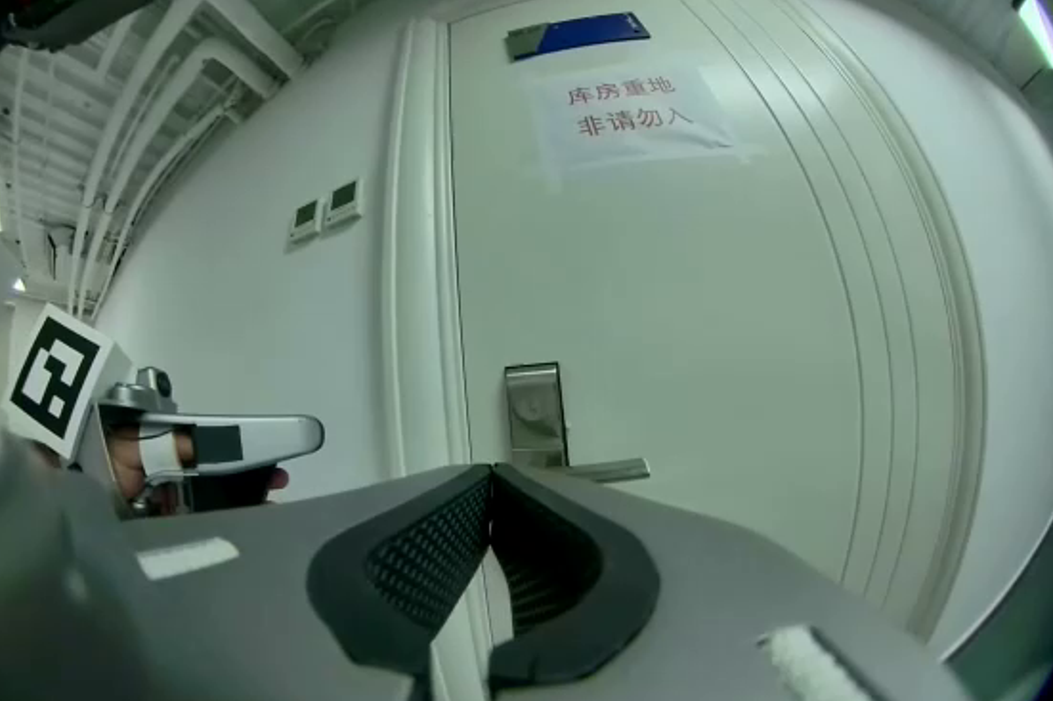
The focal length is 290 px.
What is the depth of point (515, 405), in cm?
35.3
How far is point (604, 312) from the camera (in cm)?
34.5
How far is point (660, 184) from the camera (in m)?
0.341
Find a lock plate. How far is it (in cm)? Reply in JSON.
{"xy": [536, 411], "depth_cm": 34.5}
